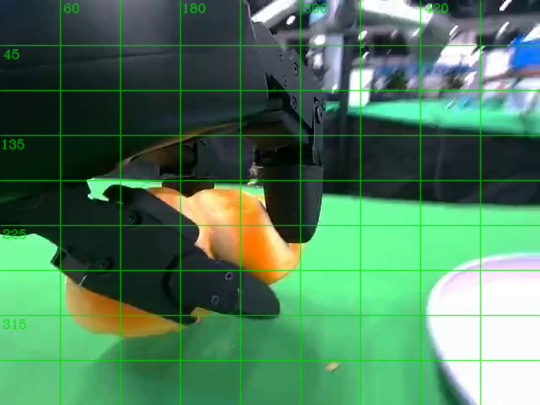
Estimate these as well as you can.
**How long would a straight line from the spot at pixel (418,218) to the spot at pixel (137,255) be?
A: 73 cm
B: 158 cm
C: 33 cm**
C

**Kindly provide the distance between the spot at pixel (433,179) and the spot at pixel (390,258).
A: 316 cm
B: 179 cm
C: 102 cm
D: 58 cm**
D

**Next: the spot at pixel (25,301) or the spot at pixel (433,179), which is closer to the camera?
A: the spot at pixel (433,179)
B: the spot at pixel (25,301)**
B

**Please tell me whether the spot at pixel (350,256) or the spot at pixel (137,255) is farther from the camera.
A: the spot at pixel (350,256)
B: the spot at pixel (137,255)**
A

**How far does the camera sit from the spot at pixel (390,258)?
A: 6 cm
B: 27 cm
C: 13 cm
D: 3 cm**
B

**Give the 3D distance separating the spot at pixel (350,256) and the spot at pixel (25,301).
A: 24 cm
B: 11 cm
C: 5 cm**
A

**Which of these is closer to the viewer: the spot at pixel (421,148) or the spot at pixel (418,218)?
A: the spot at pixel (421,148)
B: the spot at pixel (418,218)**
B

